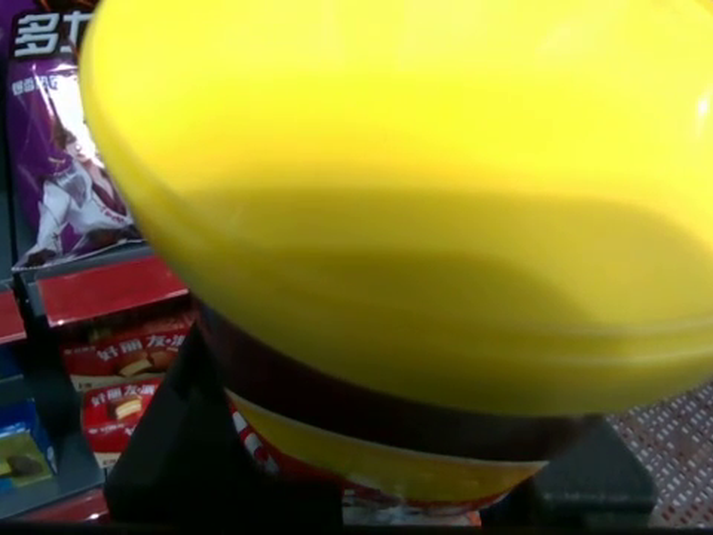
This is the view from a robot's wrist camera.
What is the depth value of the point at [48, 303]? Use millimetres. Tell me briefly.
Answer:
From the viewpoint of this photo, the point at [48, 303] is 370 millimetres away.
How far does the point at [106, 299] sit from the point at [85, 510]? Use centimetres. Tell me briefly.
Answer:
Between the point at [85, 510] and the point at [106, 299], the distance is 40.9 centimetres.
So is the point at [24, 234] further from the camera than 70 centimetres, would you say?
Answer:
no
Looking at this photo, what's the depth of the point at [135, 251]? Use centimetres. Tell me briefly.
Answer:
From the lens, the point at [135, 251] is about 39.5 centimetres away.
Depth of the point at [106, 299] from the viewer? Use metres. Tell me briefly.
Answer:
The point at [106, 299] appears at a camera distance of 0.391 metres.
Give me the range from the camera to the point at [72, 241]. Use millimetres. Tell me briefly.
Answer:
The distance from the camera to the point at [72, 241] is 363 millimetres.
